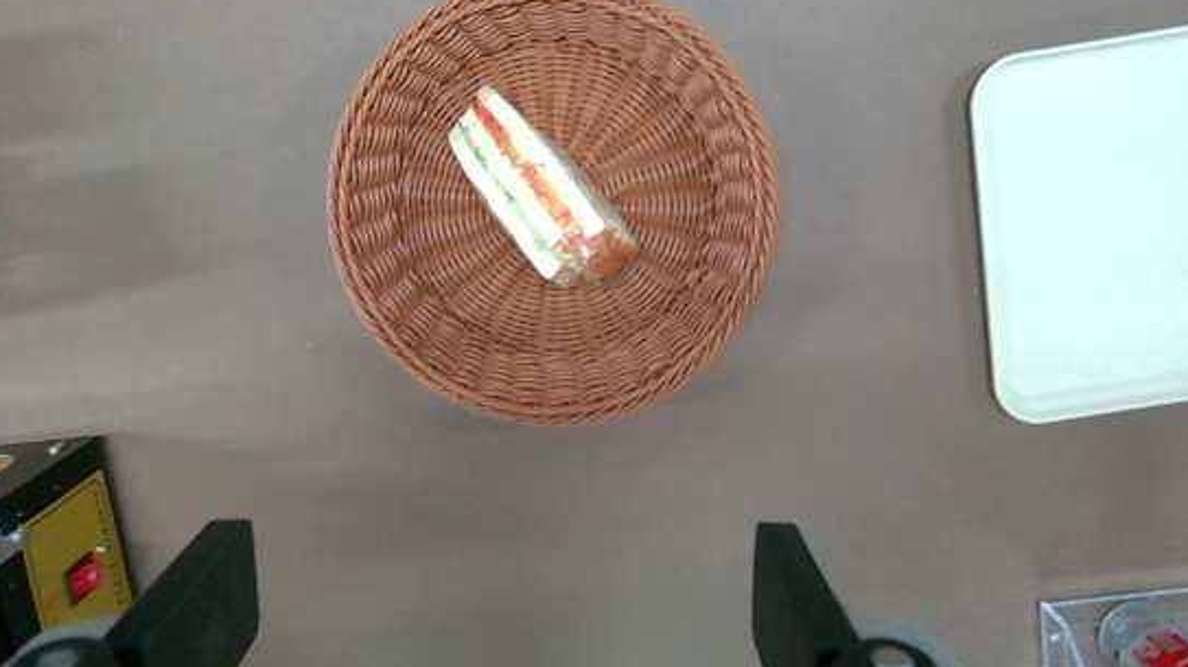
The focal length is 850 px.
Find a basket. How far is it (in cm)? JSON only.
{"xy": [416, 274], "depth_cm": 60.0}
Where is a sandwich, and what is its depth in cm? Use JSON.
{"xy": [539, 186], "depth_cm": 50.6}
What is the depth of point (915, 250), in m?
0.603
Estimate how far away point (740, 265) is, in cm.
55.9
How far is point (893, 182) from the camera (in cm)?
59.5
